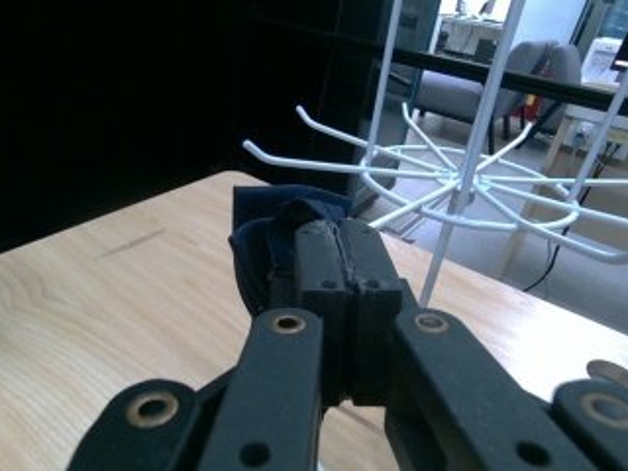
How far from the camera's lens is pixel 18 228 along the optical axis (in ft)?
3.414

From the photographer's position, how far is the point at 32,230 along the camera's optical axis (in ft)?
3.528

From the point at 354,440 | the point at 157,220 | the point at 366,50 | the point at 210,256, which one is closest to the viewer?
the point at 354,440

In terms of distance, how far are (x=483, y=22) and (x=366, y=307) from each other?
162.49 inches

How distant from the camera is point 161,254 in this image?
1.511ft

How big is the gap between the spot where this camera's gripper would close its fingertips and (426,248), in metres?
1.780

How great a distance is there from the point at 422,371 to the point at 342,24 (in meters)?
1.355

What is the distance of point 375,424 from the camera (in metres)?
0.317

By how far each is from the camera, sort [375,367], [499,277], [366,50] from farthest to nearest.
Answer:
[499,277] → [366,50] → [375,367]

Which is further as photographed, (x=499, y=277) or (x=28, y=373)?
(x=499, y=277)

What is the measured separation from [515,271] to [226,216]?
58.62 inches

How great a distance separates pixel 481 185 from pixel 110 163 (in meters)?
1.191

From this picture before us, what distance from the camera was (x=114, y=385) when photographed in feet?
1.027

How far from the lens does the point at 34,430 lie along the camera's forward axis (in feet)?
0.902

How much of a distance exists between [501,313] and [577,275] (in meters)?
1.596

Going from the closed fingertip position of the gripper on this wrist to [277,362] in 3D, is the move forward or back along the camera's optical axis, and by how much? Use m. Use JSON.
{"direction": "back", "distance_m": 0.051}

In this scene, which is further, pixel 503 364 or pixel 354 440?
pixel 503 364

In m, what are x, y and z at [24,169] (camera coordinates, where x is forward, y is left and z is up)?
(0.995, 0.695, 0.158)

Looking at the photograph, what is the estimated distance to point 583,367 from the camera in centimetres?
40.2

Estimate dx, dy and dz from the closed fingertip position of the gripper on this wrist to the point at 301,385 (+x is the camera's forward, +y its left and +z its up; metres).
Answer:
(-0.055, 0.007, -0.014)

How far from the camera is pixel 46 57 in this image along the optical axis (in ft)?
3.075

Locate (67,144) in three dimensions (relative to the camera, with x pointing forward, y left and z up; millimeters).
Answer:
(1060, 627, 232)

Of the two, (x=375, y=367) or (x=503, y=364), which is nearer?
(x=375, y=367)

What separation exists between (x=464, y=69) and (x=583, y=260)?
1.273 metres

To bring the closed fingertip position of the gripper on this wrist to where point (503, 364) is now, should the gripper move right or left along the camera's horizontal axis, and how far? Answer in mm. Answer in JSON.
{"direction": "right", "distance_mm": 166}

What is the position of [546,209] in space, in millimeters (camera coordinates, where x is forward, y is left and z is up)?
(1407, -754, 86)

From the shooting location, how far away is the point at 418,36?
1.655m
